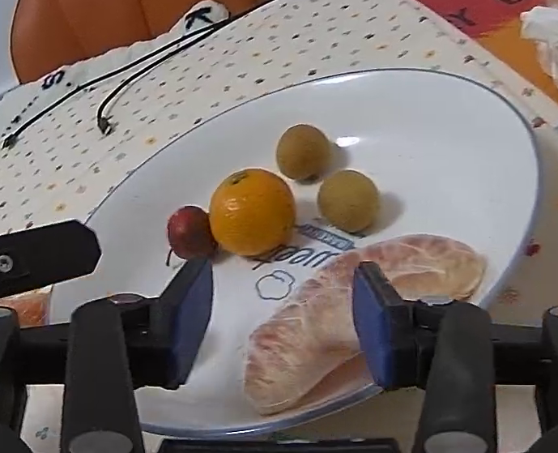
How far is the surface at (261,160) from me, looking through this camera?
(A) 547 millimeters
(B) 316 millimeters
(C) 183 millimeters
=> B
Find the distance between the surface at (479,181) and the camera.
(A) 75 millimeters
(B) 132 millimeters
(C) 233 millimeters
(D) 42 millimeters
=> C
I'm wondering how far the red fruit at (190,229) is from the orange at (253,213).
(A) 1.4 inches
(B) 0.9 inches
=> A
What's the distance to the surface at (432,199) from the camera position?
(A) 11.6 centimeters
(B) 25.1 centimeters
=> B
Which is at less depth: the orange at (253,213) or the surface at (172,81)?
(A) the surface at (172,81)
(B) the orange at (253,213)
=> B
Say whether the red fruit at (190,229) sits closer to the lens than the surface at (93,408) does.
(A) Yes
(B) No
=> B
